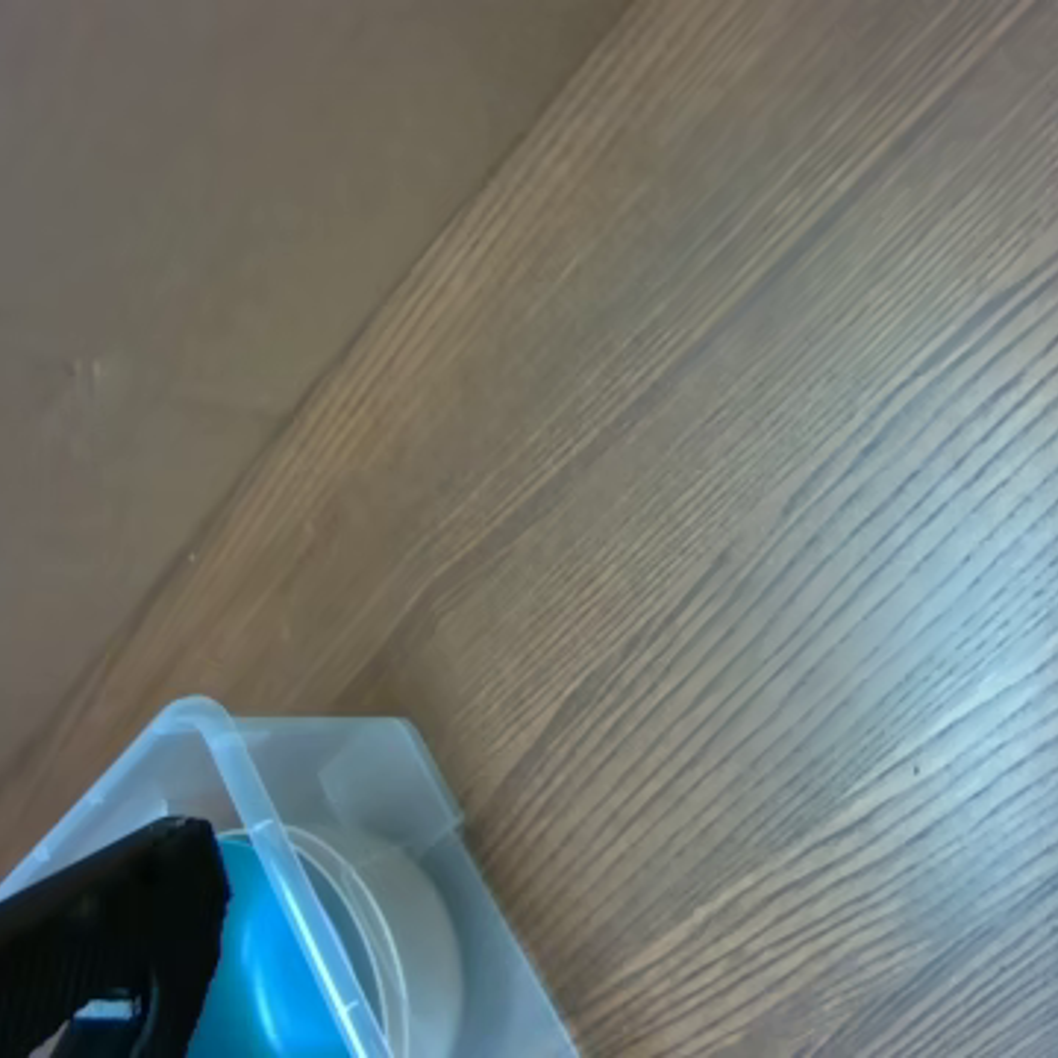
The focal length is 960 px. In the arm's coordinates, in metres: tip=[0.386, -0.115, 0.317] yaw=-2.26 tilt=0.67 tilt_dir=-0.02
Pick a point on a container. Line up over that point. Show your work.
Container: pixel (312, 789)
Where the gripper would land: (1014, 671)
Gap right in the picture ≈ -0.329 m
Gap up in the picture ≈ -0.070 m
Picture right, in the arm's axes = (cos(yaw), sin(yaw)) = (cos(-2.26), sin(-2.26)) = (-0.636, -0.772)
Picture up, in the arm's axes = (-sin(yaw), cos(yaw)) = (0.772, -0.636)
Move = gap right · picture right + gap up · picture up = -0.329 · (-0.636, -0.772) + (-0.070) · (0.772, -0.636) = (0.155, 0.299) m
New position = tip + move = (0.386, -0.115) + (0.155, 0.299) = (0.541, 0.184) m
Length of the move = √(0.155² + 0.299²) = 0.337 m
Already lined up (within 0.02 m)? 0.337 ≥ 0.02, so no
